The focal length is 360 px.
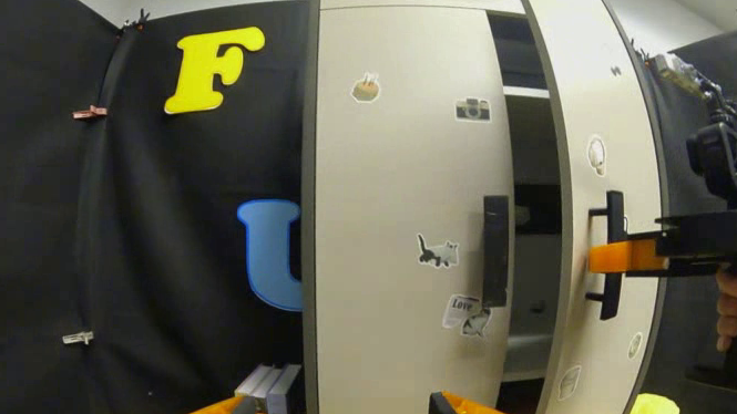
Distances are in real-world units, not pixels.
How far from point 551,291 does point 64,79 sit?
55.78 inches

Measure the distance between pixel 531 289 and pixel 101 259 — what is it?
1.118 meters

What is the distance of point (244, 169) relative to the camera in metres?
0.884

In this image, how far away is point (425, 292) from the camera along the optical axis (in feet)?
1.419

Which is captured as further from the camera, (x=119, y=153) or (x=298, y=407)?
(x=119, y=153)

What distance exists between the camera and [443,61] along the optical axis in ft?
1.486

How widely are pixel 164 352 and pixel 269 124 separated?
80.3 centimetres

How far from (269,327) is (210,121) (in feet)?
2.171

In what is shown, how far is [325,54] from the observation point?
469mm

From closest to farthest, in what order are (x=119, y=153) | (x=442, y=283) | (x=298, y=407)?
1. (x=442, y=283)
2. (x=298, y=407)
3. (x=119, y=153)

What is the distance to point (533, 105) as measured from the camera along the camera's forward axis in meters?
0.504

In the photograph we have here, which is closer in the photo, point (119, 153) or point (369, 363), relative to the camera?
point (369, 363)

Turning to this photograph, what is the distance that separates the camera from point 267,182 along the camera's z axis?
88.2 centimetres

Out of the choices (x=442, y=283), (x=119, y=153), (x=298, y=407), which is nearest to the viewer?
(x=442, y=283)

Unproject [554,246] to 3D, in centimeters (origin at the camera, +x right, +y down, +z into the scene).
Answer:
(41.1, 9.0, 69.9)

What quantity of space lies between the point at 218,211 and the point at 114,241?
0.341m

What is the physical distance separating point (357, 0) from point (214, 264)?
0.779 m

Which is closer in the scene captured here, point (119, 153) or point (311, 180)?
point (311, 180)

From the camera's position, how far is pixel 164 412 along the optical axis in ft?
2.623

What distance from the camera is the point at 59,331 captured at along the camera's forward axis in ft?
2.020

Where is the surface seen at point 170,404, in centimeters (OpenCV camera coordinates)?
(-60.6, 68.9, 80.8)

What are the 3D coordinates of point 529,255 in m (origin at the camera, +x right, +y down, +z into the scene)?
(0.349, 0.111, 0.705)

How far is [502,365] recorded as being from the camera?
1.357ft
